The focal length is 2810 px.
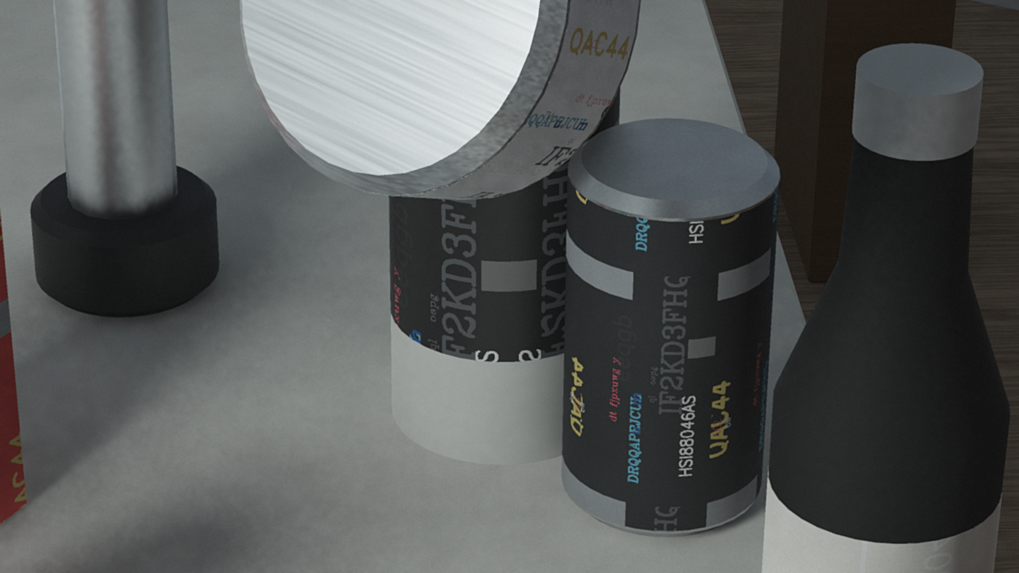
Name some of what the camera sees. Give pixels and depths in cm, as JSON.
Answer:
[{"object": "can", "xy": [667, 324], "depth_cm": 86.3}]

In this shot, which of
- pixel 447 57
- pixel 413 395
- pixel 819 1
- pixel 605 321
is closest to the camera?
pixel 447 57

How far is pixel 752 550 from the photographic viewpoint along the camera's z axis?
0.900 meters

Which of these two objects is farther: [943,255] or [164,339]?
[164,339]

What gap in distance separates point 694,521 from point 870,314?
0.228m

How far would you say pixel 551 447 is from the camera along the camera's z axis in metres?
0.945

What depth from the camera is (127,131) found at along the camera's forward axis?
1.005m

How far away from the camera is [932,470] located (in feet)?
2.262

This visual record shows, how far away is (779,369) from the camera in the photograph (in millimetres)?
1000

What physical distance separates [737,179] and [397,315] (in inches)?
5.58

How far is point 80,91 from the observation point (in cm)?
99.9

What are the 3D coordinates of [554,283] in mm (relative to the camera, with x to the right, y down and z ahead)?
(15, -1, 914)

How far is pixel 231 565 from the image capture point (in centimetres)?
89.0

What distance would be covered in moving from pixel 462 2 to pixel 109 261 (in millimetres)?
469

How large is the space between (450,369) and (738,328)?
108 mm

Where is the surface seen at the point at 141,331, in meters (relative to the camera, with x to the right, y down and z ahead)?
(-0.134, 0.017, 1.020)

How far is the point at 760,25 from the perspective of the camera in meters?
3.408
